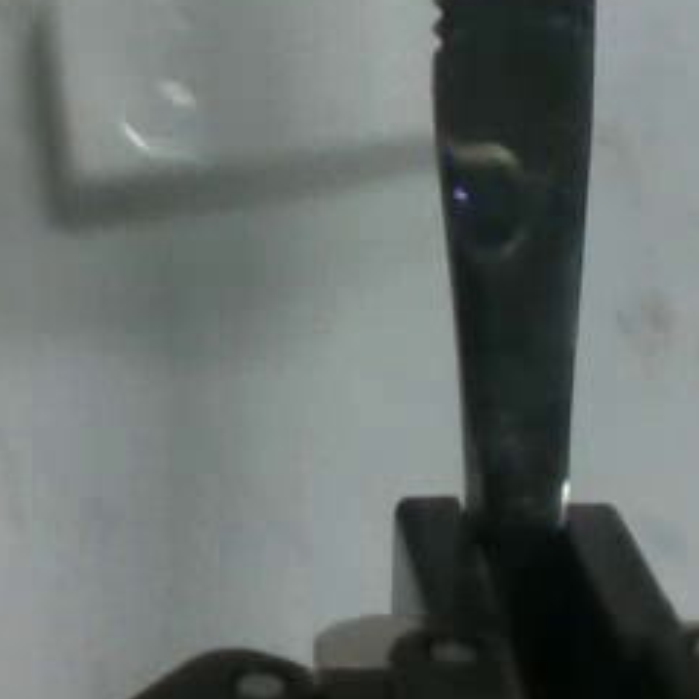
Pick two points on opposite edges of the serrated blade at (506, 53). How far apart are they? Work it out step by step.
Actual size ≈ 1.4 cm
Edge pixels: (437, 52), (592, 56)
Size in pixels = sqrt((592 - 437)^2 + (56 - 52)^2) = 155 px
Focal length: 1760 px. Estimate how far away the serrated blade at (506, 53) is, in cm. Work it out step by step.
Distance = focal length * actual size / size in pixels = 1760 * 1.4 / 155 = 15.9 cm
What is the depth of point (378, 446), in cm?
27.8
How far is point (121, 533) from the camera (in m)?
0.276
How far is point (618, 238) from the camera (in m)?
0.281
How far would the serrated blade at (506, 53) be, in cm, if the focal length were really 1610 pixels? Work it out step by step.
Distance = focal length * actual size / size in pixels = 1610 * 1.4 / 155 = 14.5 cm
